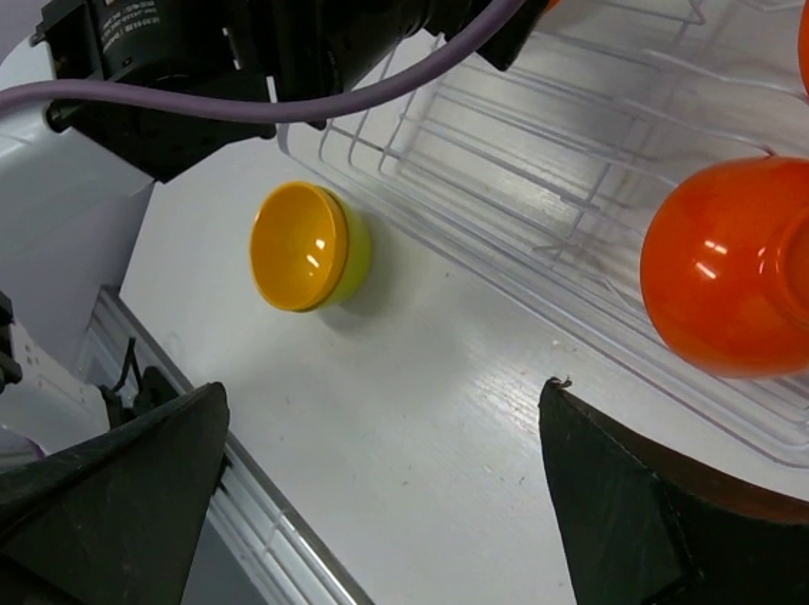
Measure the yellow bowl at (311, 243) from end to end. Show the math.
Actual size ≈ 10.7 cm
Endpoints: (310, 185), (310, 311)
Apparent size = 311 - 185 = 126 px
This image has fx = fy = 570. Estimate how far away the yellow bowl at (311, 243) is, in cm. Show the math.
Depth = focal length * actual size / apparent size = 570 * 10.7 / 126 = 48.4 cm
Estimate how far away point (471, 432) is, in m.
0.441
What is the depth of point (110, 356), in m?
0.812
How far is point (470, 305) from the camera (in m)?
0.449
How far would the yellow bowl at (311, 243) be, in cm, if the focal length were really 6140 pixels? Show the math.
Depth = focal length * actual size / apparent size = 6140 * 10.7 / 126 = 521.4 cm
